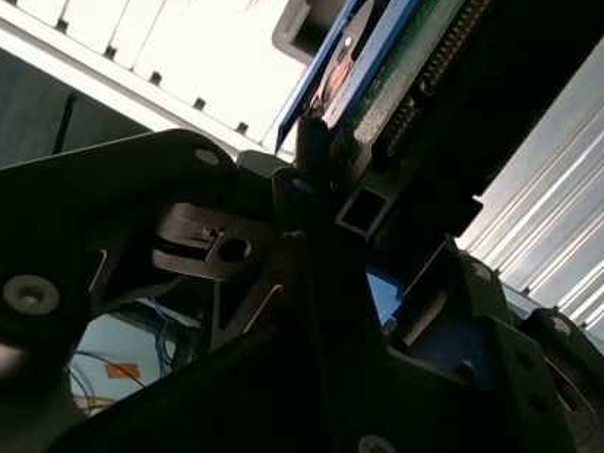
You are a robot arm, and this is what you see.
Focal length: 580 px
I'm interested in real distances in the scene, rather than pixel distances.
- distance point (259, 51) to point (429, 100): 36.5 cm
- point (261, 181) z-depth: 12.1 cm
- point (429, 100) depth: 11.4 cm
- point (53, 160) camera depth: 9.6 cm
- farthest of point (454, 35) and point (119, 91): point (119, 91)
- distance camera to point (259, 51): 45.6 cm
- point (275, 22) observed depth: 44.5 cm
